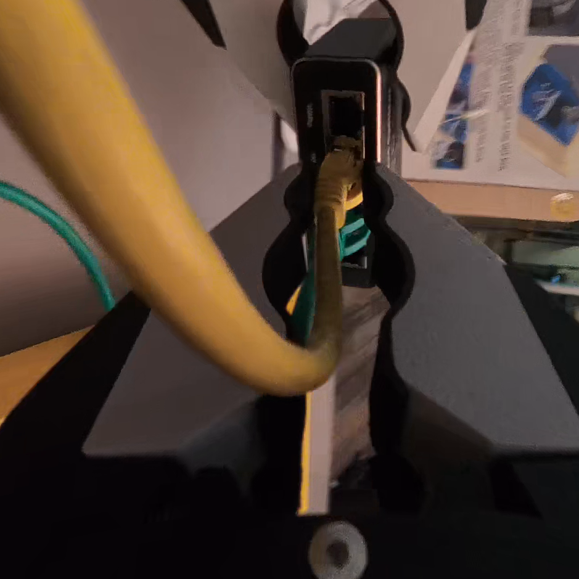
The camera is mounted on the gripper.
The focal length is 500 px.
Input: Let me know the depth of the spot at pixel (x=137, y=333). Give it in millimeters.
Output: Roughly 87 millimeters
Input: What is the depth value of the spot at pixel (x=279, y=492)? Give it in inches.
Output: Roughly 13.4 inches
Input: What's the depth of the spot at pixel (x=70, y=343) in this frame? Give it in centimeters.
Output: Roughly 34.9 centimeters
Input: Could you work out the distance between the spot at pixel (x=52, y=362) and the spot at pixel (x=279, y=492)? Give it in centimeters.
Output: Roughly 15.7 centimeters
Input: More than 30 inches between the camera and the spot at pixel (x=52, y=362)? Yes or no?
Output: No
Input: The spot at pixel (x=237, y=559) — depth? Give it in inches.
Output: Roughly 2.2 inches
